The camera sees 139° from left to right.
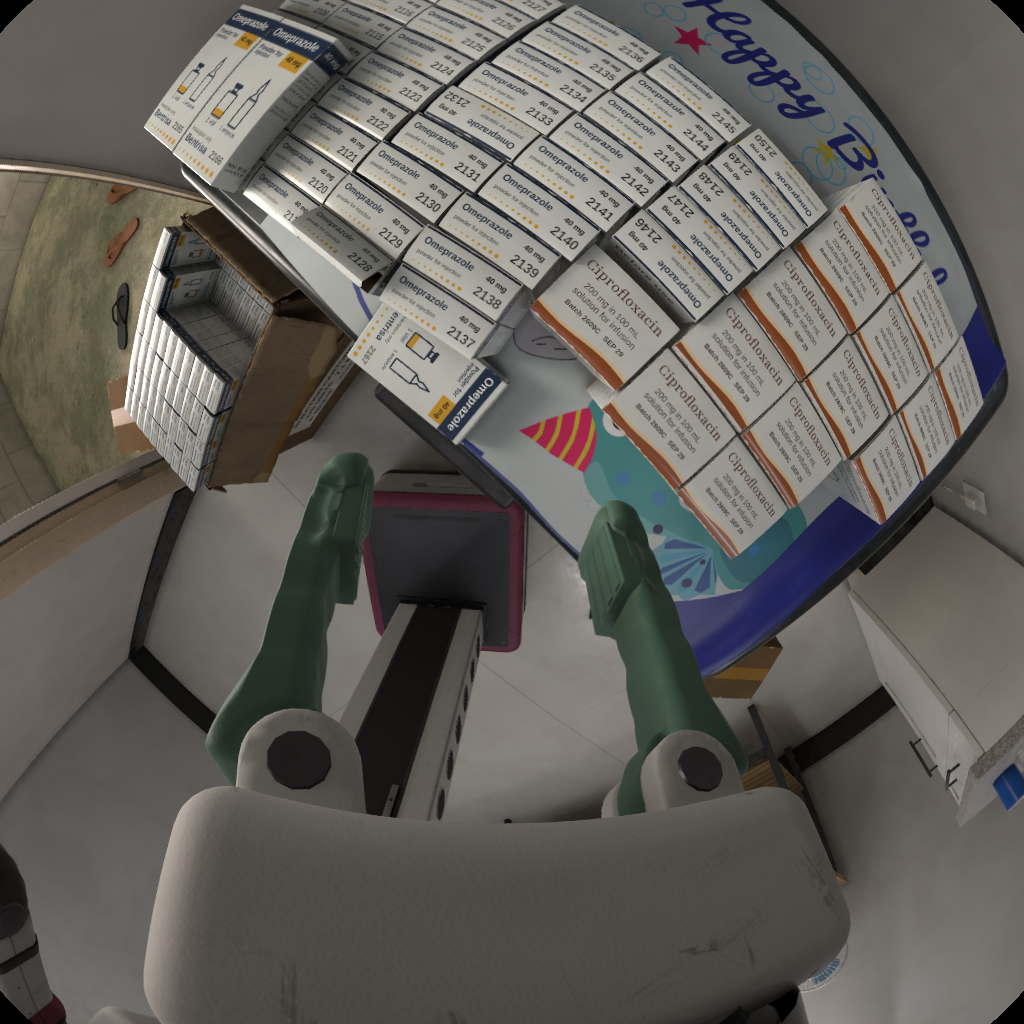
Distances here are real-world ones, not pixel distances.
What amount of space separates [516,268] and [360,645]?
56.96 inches

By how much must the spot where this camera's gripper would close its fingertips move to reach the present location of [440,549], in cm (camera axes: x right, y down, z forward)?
(-15.0, 8.1, 79.3)

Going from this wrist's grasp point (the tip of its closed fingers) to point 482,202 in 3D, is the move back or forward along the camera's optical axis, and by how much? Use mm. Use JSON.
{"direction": "forward", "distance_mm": 47}

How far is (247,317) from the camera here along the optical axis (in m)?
0.55

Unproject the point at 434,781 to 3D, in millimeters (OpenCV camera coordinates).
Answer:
(-116, 405, 539)

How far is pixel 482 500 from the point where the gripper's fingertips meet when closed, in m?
0.75

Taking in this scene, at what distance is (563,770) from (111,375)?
2.50m

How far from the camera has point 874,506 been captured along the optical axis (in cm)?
22.8

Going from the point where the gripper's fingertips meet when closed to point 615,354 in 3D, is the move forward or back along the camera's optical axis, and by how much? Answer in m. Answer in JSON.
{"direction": "forward", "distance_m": 0.077}

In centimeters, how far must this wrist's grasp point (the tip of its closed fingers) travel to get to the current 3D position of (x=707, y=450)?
15.9

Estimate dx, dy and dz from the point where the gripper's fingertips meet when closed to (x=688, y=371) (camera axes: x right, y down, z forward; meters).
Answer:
(0.110, -0.082, 0.083)

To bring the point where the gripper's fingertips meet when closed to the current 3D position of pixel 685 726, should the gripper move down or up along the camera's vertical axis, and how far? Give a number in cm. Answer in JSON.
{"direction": "down", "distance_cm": 4.0}

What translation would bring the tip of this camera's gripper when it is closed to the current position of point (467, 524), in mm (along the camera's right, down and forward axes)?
(-86, 25, 763)

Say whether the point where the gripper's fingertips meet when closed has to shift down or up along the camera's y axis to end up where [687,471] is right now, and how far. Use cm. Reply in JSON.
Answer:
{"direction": "up", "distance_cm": 2.6}

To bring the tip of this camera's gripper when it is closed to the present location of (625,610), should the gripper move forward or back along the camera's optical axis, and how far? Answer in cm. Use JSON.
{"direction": "back", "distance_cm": 2.6}

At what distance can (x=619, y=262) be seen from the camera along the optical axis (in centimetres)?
21.5

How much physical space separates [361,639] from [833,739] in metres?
2.10

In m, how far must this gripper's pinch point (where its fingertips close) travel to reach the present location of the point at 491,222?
0.16

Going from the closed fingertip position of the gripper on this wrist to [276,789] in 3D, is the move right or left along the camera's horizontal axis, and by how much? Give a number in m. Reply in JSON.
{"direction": "left", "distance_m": 0.021}

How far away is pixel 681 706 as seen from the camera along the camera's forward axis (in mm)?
74
